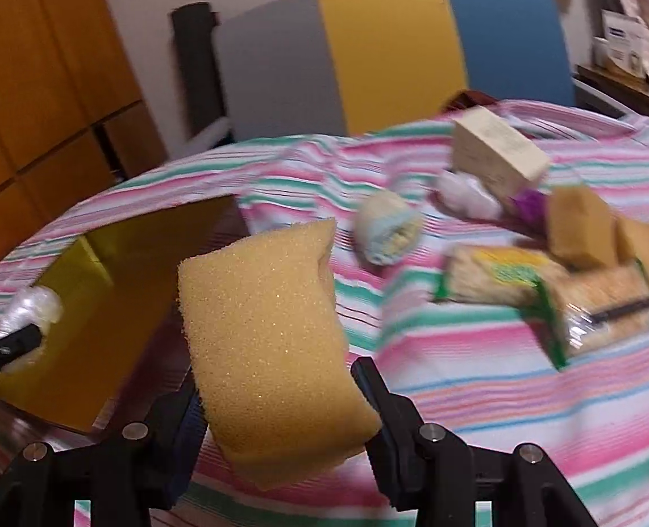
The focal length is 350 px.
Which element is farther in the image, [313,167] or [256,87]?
[256,87]

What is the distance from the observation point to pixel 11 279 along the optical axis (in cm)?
49.0

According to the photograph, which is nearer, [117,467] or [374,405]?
[117,467]

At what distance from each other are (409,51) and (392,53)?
0.050 metres

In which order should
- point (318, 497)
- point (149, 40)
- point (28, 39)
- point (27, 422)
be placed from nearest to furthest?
1. point (318, 497)
2. point (27, 422)
3. point (28, 39)
4. point (149, 40)

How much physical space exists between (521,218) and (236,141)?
0.991 m

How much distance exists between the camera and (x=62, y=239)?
562mm

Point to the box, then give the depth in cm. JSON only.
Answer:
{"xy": [103, 329], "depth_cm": 30.7}

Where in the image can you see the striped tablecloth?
[574, 414]

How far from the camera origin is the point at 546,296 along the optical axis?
19.2 cm

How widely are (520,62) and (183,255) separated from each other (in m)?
1.019

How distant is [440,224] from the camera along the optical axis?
0.310 meters

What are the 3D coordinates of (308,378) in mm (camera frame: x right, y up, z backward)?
(-3, -27, -78)

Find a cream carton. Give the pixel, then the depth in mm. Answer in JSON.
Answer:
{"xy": [498, 153], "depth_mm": 279}

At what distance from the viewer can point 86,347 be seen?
0.951 feet

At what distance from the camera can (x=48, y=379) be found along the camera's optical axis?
257 millimetres

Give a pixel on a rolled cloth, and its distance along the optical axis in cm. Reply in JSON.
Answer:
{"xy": [390, 227], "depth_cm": 26.9}

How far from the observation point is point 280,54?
3.020 ft

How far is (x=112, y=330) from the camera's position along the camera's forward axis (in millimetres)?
304

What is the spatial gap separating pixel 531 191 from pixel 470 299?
12.9 cm

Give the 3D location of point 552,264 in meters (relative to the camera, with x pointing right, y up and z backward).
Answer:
(0.169, 0.000, -0.218)

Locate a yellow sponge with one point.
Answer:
(267, 346)
